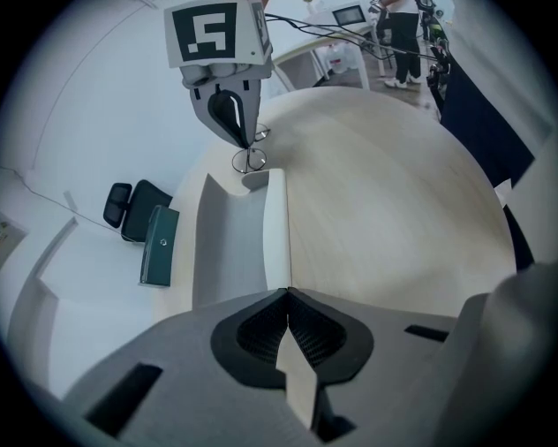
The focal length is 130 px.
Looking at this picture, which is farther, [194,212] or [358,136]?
[194,212]

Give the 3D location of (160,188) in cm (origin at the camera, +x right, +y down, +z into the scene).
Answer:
(-102.3, -29.8, 91.4)

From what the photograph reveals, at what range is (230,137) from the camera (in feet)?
0.577

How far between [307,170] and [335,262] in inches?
4.22

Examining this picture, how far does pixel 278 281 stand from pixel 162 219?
1.399 ft

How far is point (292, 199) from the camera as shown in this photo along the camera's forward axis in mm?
149

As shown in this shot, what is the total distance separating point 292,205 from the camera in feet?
0.481

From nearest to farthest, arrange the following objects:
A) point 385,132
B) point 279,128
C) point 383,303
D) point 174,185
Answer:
point 383,303 < point 385,132 < point 279,128 < point 174,185

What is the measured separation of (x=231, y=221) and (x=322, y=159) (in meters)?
0.146

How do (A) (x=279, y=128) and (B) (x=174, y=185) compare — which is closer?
(A) (x=279, y=128)

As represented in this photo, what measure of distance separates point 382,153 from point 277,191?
4.68 inches

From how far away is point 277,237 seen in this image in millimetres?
128

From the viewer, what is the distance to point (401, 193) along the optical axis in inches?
3.45

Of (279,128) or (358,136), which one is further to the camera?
(279,128)

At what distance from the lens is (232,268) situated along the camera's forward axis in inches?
6.37

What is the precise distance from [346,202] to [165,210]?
1.611 ft

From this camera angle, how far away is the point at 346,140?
0.133m

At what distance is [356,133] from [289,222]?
0.134 metres

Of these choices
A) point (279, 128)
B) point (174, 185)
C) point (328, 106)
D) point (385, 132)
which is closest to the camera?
point (385, 132)

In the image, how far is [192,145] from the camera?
91.9 cm

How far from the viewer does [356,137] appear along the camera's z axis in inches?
4.99

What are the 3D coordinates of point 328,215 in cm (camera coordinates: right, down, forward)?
(4.7, -0.8, 12.0)

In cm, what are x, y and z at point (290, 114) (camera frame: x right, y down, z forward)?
(2.3, -21.4, 21.8)
